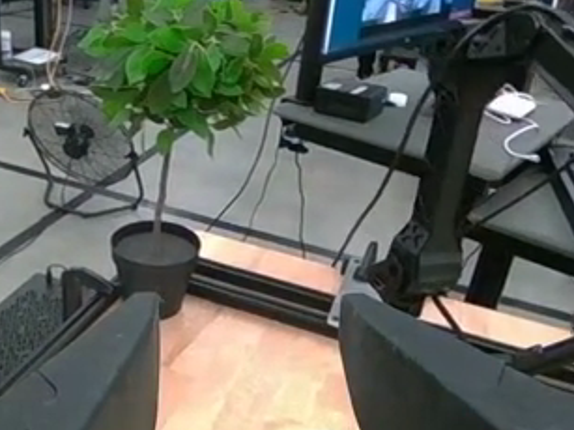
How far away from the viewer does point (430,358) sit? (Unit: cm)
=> Approx. 8.1 centimeters
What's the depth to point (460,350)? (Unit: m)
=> Approx. 0.084 meters
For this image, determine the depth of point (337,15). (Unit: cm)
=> Approx. 116.7 centimeters
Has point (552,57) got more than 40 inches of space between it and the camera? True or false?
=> False
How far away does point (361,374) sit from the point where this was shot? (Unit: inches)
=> Approx. 3.9 inches
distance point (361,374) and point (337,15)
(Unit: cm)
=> Approx. 114.4 centimeters
